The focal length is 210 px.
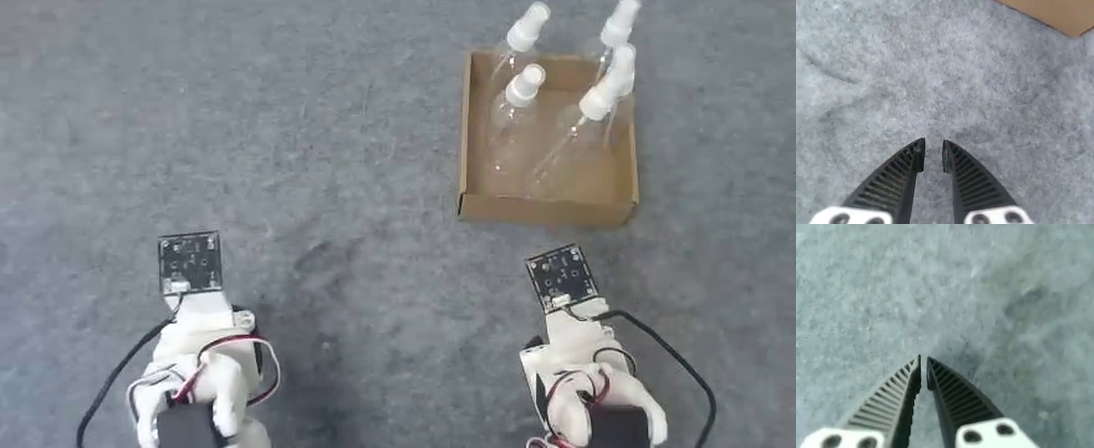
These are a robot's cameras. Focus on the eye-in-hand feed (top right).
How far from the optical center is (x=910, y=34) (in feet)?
0.59

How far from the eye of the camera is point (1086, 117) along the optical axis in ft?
0.59

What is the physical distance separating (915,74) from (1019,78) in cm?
9.0

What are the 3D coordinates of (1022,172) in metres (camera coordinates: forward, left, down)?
(0.172, -0.060, 0.049)

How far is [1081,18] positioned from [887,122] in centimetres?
17.7

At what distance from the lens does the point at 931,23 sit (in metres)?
0.18

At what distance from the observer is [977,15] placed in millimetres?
184

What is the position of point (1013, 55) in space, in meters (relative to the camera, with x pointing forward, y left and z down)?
(0.185, -0.056, -0.050)

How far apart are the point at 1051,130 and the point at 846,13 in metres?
0.20

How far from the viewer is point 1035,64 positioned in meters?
0.18

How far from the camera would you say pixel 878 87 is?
0.17 metres

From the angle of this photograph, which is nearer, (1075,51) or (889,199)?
(889,199)

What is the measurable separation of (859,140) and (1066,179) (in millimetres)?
170

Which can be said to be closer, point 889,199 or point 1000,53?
point 889,199

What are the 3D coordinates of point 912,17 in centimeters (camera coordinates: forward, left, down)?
(18.1, 3.2, -8.2)

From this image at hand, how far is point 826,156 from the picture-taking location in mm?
160

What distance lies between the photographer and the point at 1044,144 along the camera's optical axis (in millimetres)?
176

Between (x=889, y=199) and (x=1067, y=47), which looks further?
(x=1067, y=47)

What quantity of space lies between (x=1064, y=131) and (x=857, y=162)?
0.17 metres

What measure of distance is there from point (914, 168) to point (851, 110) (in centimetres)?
8.7

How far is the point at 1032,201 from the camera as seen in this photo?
17.0 centimetres
